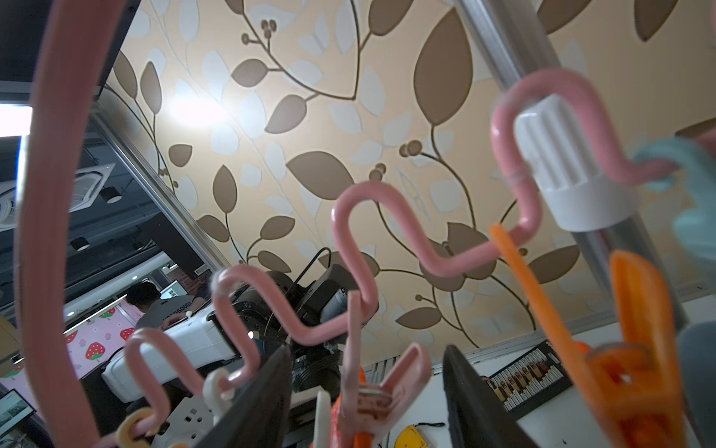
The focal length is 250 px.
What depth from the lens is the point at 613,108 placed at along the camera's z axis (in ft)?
1.224

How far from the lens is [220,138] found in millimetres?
578

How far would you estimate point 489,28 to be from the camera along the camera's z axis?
0.312 feet

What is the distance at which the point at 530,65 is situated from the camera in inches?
3.68

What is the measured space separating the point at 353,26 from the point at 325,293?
41.1 centimetres

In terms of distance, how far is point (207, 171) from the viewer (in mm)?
625

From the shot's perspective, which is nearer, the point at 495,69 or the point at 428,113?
the point at 495,69

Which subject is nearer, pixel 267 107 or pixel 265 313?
pixel 265 313

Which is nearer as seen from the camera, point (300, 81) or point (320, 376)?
point (320, 376)

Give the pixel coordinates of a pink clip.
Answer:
[381, 391]

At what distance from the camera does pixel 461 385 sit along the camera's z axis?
81 millimetres

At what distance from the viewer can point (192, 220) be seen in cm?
69.8

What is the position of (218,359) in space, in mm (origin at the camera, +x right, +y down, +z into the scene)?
(-179, 161, 309)

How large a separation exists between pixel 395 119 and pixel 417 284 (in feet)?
1.105

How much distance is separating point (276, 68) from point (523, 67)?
506 mm

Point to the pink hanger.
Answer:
[40,232]

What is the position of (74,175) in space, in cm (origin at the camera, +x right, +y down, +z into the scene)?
(-16.1, -2.3, 13.9)

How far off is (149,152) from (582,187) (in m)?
0.865

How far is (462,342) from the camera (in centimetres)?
59.9
